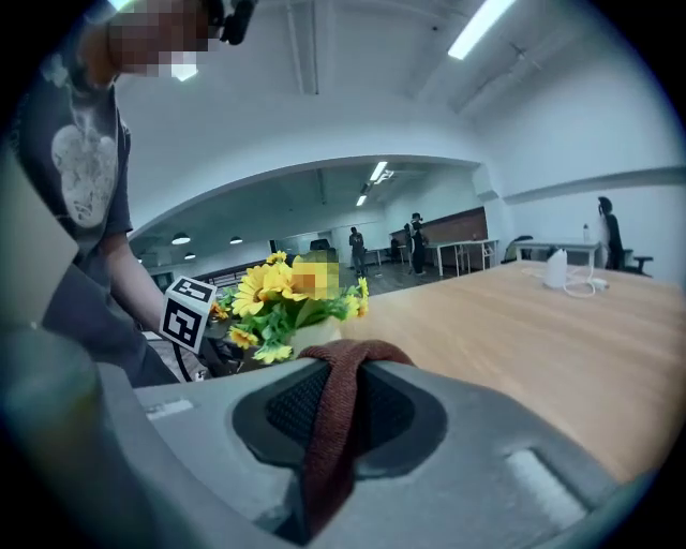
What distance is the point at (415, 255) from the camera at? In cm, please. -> 397.0 centimeters.
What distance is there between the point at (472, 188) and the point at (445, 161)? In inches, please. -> 43.5 inches.
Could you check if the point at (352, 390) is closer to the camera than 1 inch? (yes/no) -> No.
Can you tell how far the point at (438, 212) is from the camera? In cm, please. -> 376.6 centimeters.
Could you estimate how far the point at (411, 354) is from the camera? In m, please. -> 0.236 meters.
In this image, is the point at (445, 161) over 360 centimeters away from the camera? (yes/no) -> No.
